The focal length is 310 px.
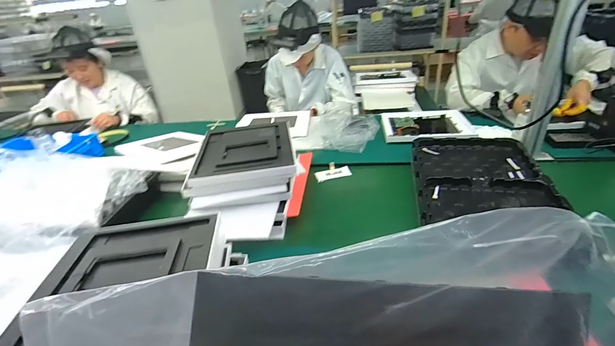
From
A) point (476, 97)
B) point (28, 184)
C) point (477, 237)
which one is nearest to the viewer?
point (477, 237)

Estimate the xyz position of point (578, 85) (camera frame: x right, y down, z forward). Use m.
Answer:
(1.001, -0.325, 1.149)

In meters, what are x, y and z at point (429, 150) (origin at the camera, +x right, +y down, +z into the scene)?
(0.381, -0.072, 0.972)

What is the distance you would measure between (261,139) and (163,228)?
0.370 metres

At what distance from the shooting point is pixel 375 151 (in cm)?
105.2

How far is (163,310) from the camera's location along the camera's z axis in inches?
8.41

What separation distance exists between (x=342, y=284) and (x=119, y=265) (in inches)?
17.14

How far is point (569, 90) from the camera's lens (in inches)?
47.25

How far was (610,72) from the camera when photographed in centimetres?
122.6

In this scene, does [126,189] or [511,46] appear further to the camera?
[511,46]

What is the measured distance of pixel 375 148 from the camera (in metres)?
1.072

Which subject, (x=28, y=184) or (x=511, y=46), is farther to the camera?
(x=511, y=46)

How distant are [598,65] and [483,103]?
0.392 m

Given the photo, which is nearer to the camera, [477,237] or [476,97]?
[477,237]

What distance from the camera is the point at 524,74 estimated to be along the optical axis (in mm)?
1279

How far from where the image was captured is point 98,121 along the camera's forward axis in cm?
140.2

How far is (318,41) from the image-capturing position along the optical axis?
1.338 meters

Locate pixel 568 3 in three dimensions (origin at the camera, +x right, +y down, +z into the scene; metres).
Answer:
(0.638, -0.415, 0.760)

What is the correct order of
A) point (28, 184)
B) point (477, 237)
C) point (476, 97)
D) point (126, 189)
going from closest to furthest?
point (477, 237), point (126, 189), point (28, 184), point (476, 97)

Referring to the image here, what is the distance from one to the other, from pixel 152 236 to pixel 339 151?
671 millimetres

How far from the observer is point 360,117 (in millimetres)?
1279

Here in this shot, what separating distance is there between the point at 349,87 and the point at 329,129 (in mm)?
425

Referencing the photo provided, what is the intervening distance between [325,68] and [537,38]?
2.733 ft
